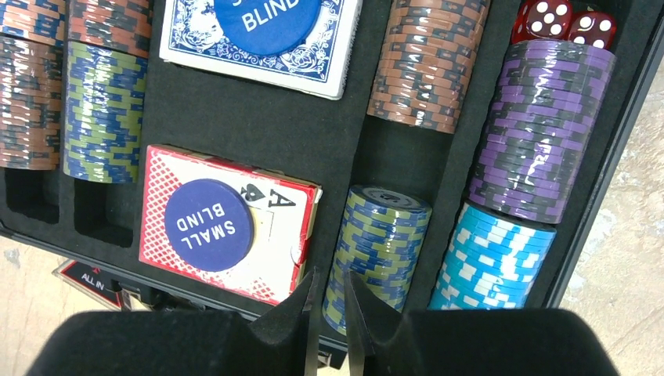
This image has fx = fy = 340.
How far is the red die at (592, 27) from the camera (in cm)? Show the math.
Physical span ≈ 1.7 cm
Edge pixels: (571, 23), (614, 33)
Span in pixels = √((614 − 571)² + (33 − 23)²) = 44 px
Depth = focal length × physical span / span in pixels = 340 × 1.7 / 44 = 13.1 cm
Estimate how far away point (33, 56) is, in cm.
17.3
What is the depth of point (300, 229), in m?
0.162
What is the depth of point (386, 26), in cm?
14.7
